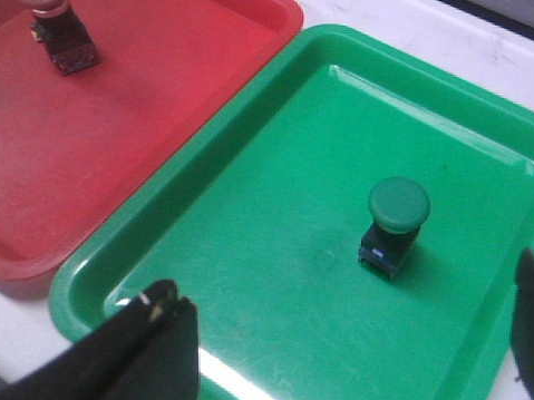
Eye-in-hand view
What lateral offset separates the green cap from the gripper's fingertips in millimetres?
32 millimetres to the right
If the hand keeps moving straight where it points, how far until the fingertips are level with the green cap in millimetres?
roughly 207 millimetres
